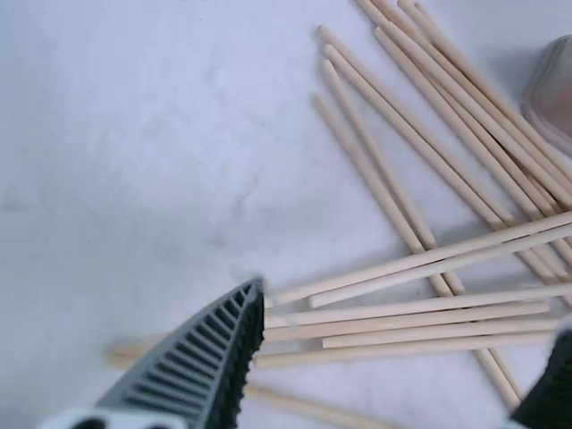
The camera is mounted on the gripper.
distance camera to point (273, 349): 173 mm
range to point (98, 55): 189 mm
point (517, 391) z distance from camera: 184 mm
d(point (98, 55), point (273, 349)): 156 mm
